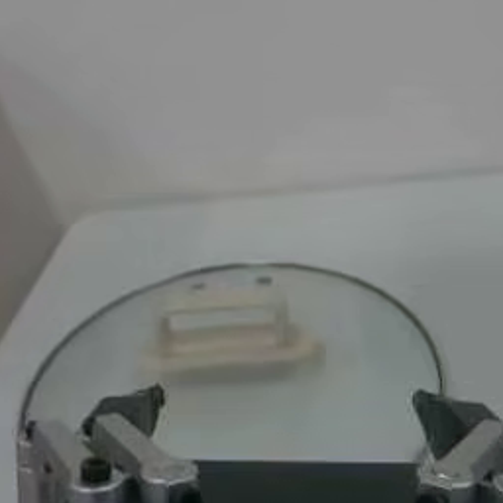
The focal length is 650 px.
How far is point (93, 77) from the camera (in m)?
0.636
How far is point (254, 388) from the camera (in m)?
0.429
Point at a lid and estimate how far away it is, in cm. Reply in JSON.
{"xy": [287, 356], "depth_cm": 41.0}
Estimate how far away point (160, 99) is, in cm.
64.3
